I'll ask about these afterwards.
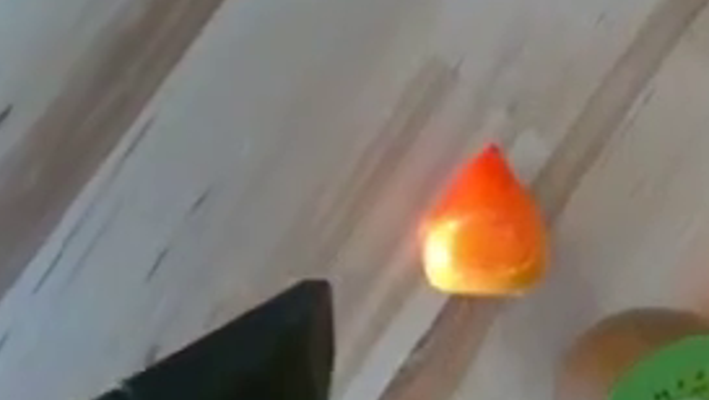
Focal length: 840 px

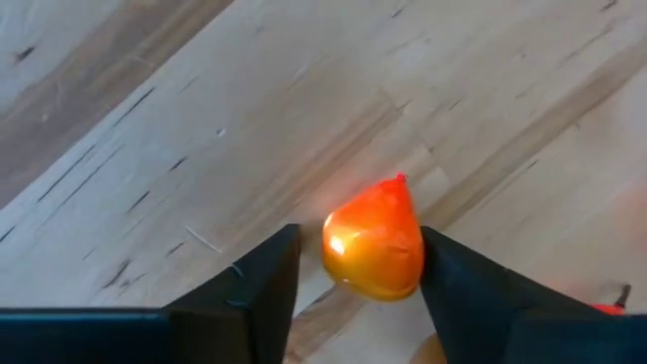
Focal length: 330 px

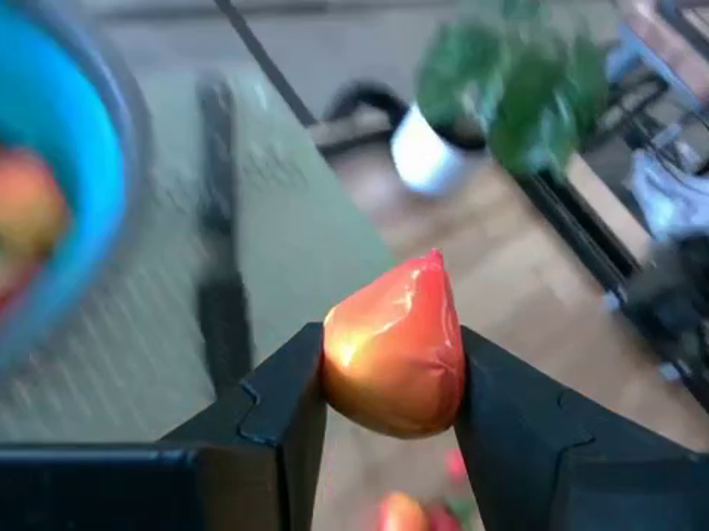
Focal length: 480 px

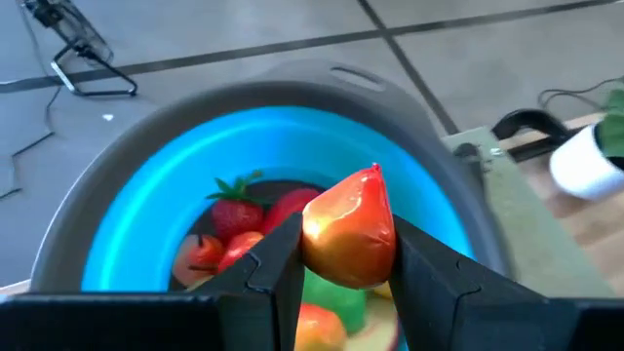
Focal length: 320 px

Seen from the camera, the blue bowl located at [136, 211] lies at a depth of 155 mm.
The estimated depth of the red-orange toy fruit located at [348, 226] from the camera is 83 mm.
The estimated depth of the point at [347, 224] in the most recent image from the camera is 83 mm.
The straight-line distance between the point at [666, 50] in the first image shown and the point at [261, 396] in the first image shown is 166 mm.
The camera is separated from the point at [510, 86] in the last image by 1977 mm.
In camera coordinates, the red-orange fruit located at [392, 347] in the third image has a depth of 84 mm.
